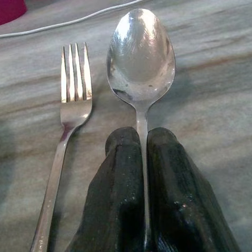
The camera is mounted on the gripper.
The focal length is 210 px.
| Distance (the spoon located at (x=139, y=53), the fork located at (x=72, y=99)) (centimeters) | 5.6 |
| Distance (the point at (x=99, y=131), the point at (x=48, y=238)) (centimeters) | 6.3 |
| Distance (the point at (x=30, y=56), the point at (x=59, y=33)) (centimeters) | 5.7 |
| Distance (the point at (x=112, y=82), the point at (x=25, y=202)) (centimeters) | 8.1 |
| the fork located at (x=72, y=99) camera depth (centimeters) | 14.4 |
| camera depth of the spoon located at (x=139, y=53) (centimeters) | 11.9 |
